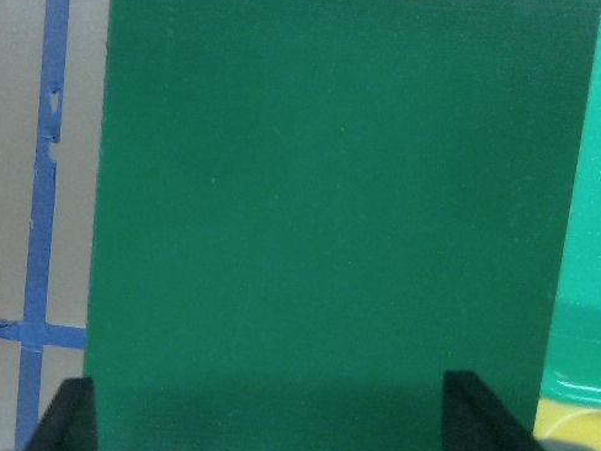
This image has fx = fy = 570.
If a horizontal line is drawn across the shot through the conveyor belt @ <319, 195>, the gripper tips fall below it.
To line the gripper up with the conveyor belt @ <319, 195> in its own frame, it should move 0.018 m to the right and 0.052 m up.
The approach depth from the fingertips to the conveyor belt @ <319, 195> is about 0.025 m.
